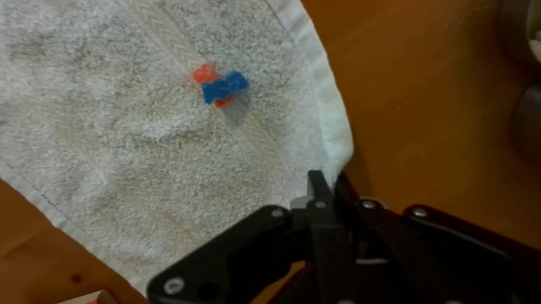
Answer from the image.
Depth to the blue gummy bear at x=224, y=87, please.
Looks like 18.9 cm.
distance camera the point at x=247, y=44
I'd say 18.2 cm.
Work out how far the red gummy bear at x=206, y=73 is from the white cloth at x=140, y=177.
Roughly 8.7 cm in a straight line.
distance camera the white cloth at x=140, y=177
21.5 cm, roughly.
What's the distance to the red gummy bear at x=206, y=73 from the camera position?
It's roughly 18.9 cm from the lens.
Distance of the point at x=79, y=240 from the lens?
It's about 23.6 cm away.
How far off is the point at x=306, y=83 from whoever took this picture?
Somewhere near 18.7 cm.
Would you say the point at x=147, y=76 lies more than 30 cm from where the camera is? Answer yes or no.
no
